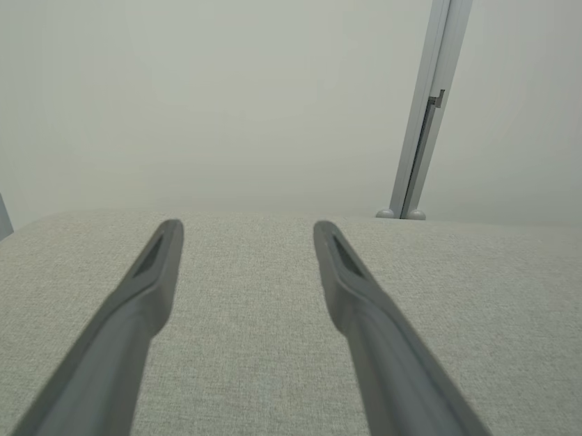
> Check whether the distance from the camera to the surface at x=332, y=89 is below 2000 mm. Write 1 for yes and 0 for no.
1
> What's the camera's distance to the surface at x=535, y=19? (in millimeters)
621 mm
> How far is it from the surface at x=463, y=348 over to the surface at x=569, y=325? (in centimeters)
11.0 cm
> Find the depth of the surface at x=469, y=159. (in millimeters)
750 mm
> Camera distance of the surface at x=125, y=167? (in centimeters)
75.7 cm
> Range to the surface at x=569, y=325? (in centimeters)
31.2 cm
